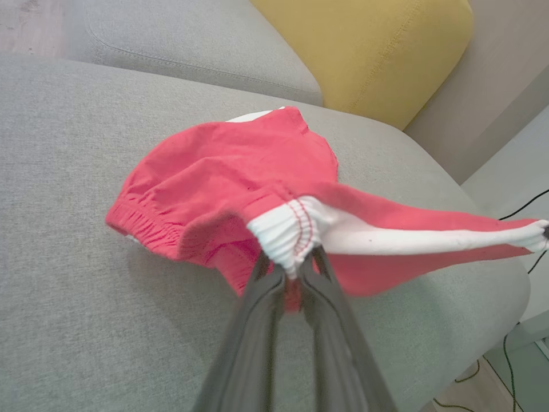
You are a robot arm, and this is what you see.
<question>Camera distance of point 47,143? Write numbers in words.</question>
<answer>twenty-five centimetres</answer>
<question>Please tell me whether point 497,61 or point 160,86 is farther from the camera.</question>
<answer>point 497,61</answer>
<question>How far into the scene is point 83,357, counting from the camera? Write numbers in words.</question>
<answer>seventeen centimetres</answer>
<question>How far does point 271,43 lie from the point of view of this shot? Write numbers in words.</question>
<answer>seventy-seven centimetres</answer>
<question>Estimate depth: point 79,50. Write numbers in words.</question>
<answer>fifty-one centimetres</answer>
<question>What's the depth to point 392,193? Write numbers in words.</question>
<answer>forty-two centimetres</answer>
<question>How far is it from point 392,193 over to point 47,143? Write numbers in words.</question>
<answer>forty-two centimetres</answer>
